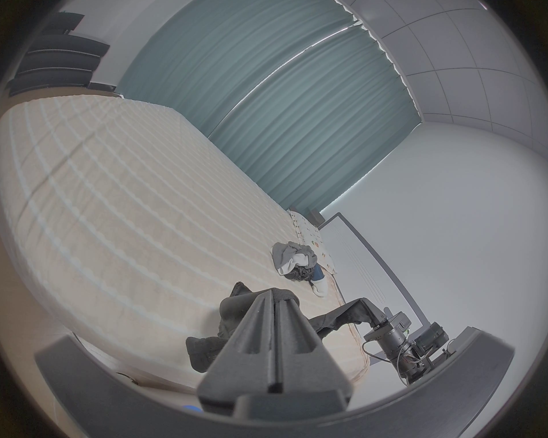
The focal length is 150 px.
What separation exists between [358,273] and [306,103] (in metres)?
1.777

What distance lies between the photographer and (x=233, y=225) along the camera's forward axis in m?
0.632

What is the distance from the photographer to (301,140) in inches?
62.31

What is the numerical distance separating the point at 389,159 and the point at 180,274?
238.1cm

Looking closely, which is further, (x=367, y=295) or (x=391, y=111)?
(x=391, y=111)

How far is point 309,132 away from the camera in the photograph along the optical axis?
1543 millimetres

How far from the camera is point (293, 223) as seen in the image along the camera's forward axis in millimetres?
1480

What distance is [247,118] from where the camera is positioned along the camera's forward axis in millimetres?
1428

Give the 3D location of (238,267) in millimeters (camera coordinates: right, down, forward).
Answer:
(-118, 162, 481)

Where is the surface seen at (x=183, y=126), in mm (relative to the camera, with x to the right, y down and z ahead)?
(-689, -700, 908)

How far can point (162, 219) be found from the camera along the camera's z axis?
350 mm

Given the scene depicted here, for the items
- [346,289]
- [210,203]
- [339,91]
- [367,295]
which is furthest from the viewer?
[339,91]

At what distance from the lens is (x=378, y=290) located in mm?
875

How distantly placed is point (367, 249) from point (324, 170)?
1.105 metres

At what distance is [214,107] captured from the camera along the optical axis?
1.320 metres

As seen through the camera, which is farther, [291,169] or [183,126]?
[291,169]

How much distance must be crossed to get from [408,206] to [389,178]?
0.525m

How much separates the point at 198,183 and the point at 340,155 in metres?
1.725

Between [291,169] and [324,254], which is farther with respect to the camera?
[291,169]

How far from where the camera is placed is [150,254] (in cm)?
26.5

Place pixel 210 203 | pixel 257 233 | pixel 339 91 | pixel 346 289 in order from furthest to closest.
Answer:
1. pixel 339 91
2. pixel 346 289
3. pixel 257 233
4. pixel 210 203

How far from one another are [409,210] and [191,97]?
2.492 metres

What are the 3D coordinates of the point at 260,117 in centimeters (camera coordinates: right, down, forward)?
(-15.0, -110.6, 143.3)
